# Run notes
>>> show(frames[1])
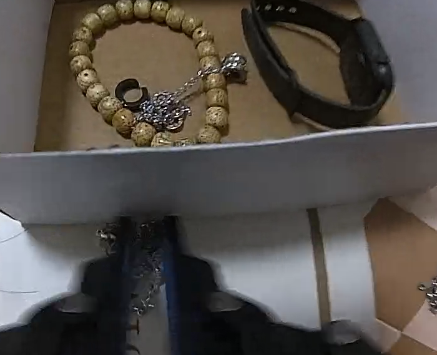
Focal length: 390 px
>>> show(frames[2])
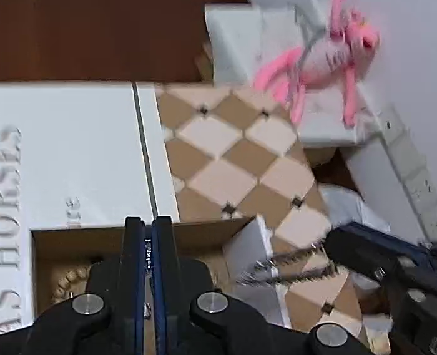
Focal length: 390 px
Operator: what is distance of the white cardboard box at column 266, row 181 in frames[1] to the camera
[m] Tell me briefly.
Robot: Around 0.107 meters.
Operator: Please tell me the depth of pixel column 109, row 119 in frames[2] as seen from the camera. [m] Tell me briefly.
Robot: Roughly 0.383 meters from the viewpoint.
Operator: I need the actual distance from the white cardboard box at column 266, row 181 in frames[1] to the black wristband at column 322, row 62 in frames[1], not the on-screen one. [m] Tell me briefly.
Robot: Around 0.096 meters, point to point.
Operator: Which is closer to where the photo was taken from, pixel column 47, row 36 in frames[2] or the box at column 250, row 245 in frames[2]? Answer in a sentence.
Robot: The box at column 250, row 245 in frames[2] is nearer the lens.
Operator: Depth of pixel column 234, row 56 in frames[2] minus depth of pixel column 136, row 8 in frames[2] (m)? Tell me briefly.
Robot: That's about -0.275 meters.
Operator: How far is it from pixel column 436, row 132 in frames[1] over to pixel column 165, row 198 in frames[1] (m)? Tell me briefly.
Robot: About 0.080 meters, straight-line.
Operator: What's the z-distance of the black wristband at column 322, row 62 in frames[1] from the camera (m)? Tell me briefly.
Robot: I'd estimate 0.175 meters.
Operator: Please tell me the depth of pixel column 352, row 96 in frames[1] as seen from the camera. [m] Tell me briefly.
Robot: About 0.160 meters from the camera.
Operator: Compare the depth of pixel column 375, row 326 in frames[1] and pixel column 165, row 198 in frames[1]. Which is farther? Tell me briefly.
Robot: Pixel column 375, row 326 in frames[1] is the farther one.
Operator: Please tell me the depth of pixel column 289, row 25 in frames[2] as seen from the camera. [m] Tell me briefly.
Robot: Maybe 0.996 meters.
